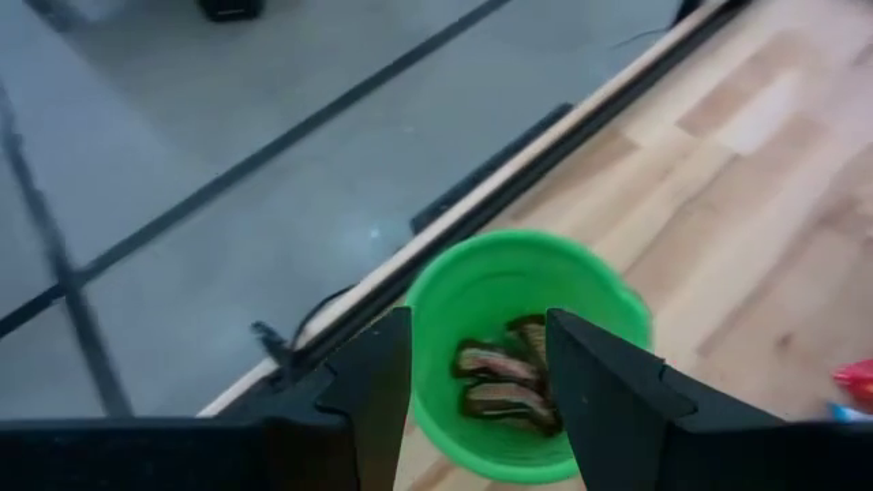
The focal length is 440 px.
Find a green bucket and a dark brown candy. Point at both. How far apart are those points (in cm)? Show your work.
Green bucket: pixel (513, 273), depth ≈ 35.8 cm
Dark brown candy: pixel (508, 403), depth ≈ 36.5 cm
Difference in the image plane ≈ 10.8 cm
Depth difference = 36.5 − 35.8 = 0.7 cm
Distance = √(difference in the image plane² + depth difference²) = √(10.8² + 0.7²) = 10.8 cm
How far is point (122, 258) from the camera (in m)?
1.547
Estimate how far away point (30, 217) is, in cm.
167.7
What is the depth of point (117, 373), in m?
1.358
